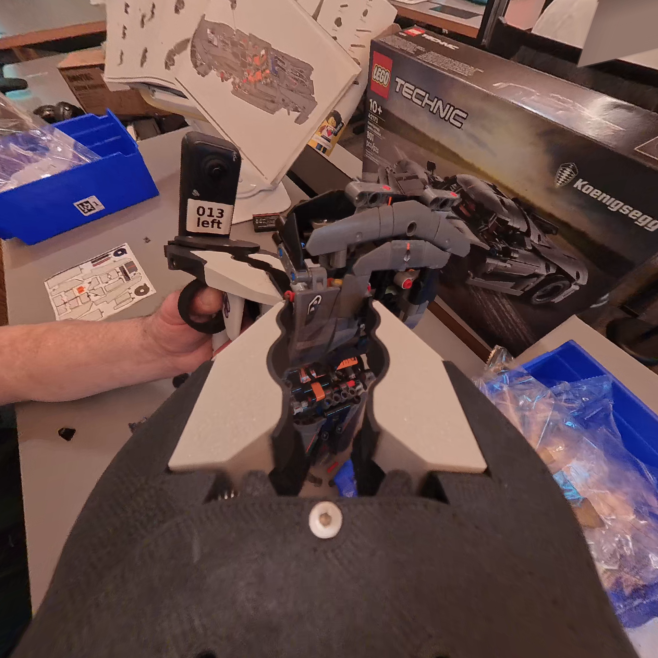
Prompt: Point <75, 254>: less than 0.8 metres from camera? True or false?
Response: true

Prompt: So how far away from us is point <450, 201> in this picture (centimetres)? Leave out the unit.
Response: 14.4

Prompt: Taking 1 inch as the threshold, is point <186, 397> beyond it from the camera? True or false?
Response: true

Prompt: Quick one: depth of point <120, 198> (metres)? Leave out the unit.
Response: 0.584

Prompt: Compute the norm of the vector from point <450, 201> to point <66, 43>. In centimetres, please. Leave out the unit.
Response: 222.3

